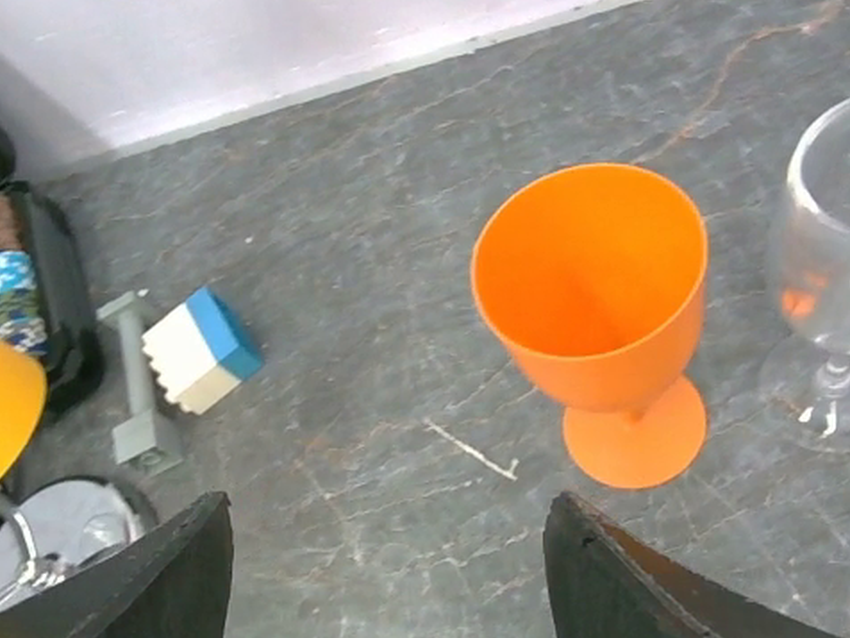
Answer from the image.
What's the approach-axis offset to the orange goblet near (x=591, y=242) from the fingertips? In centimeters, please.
17.9cm
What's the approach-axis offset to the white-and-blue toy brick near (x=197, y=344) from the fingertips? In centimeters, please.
28.5cm
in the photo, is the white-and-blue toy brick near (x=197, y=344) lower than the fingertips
No
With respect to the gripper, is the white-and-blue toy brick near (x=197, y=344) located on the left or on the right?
Left
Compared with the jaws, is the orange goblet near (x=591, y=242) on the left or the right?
Right
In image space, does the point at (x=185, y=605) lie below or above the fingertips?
Below
